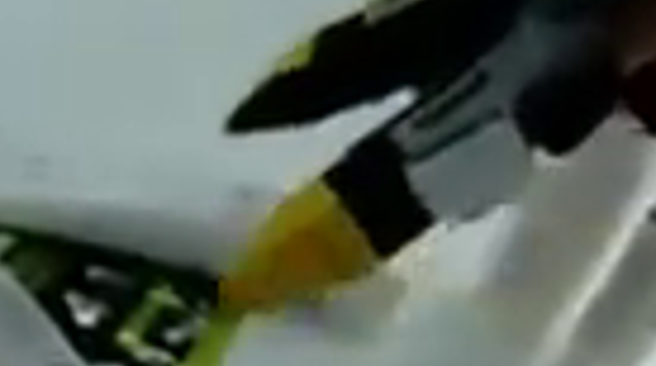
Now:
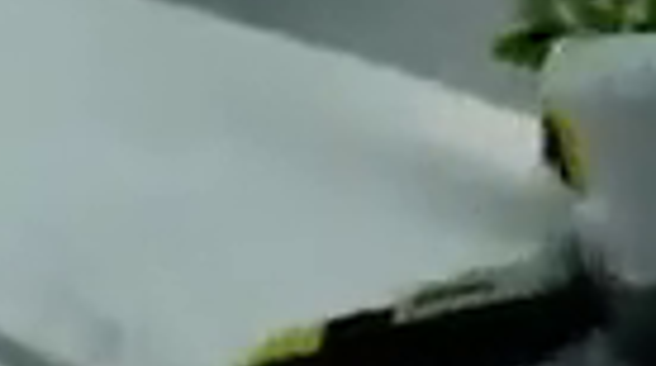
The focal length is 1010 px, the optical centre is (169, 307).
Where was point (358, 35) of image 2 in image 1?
out of view
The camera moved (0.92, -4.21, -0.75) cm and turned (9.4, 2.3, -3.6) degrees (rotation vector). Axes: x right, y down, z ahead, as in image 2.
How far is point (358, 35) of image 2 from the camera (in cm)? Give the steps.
Same point in image 1: out of view, so can't triangulate
Depth by eye ≈ 301.6 cm
